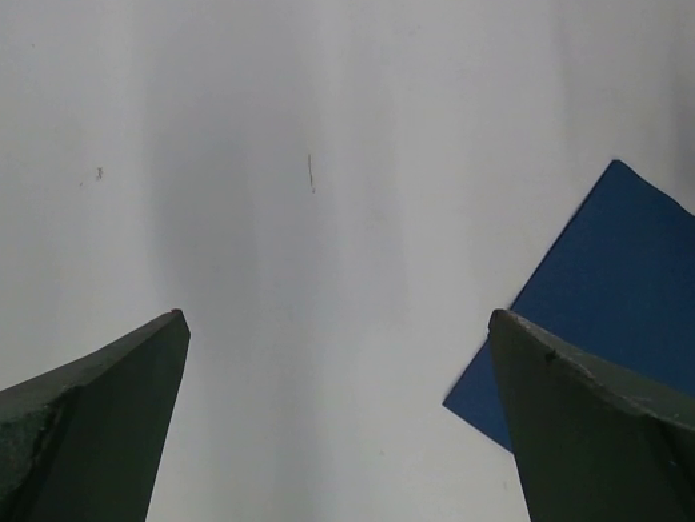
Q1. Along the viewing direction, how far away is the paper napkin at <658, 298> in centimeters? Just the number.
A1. 34.7

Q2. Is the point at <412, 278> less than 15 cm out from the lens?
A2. No.

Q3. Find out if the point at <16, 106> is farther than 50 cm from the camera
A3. No.

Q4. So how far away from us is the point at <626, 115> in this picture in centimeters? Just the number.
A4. 34.6

